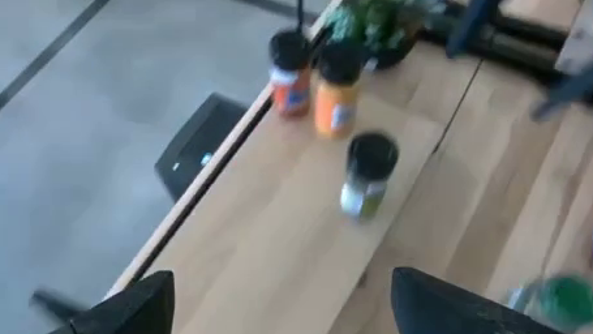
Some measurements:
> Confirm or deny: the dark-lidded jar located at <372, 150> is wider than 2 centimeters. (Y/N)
Y
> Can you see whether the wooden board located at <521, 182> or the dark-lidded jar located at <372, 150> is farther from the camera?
wooden board
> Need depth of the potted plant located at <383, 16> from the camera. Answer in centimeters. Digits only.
50.7
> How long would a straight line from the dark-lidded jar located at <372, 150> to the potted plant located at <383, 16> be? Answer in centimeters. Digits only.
23.5
